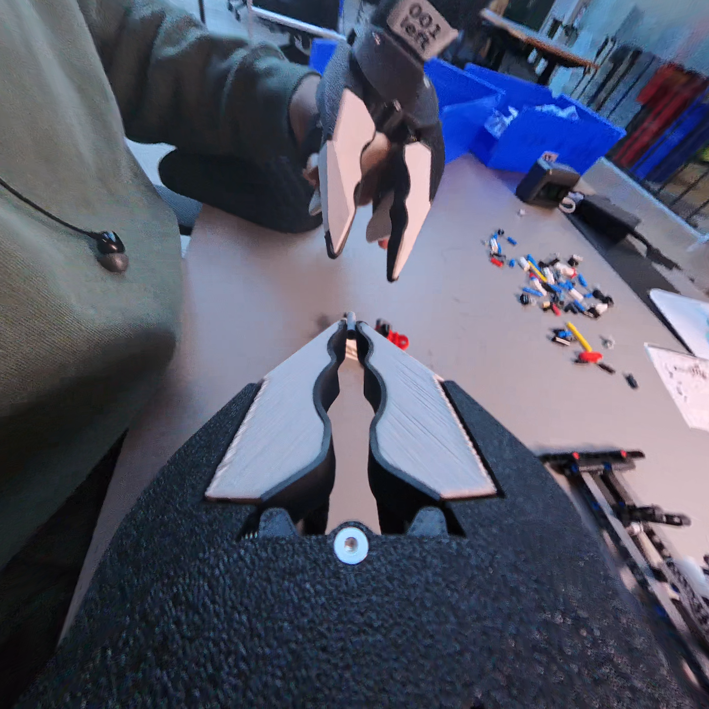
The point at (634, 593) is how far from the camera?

It's about 189 mm away.

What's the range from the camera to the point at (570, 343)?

It's 324 mm away.

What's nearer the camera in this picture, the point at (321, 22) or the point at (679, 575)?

That's the point at (679, 575).

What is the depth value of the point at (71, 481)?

About 139 mm from the camera.

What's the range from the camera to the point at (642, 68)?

Around 3648 mm.

